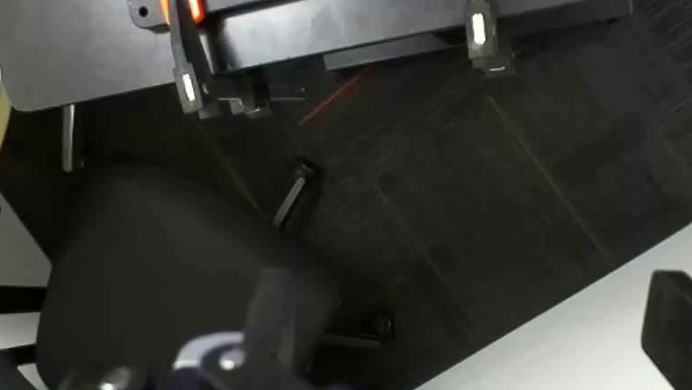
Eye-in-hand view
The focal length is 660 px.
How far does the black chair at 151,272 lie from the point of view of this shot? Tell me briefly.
Somewhere near 1.012 m.
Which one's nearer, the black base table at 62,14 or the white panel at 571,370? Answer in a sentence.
The black base table sits closer.
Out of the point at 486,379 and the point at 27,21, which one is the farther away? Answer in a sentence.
The point at 486,379 is farther.
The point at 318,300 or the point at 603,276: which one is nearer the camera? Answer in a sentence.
That would be the point at 318,300.
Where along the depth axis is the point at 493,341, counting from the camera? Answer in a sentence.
It's roughly 1.375 m from the lens.
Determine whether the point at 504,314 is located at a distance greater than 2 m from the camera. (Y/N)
N
